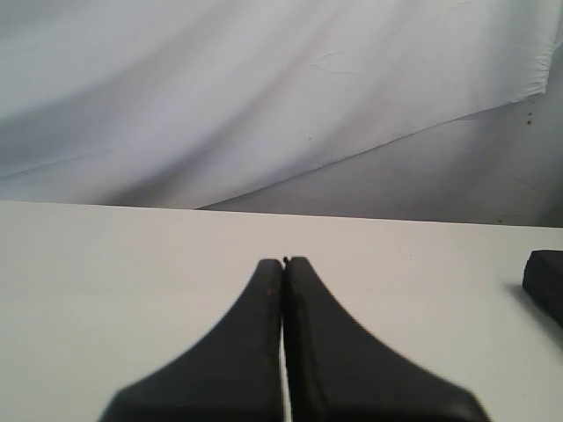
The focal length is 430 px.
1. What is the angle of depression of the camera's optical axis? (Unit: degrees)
24 deg
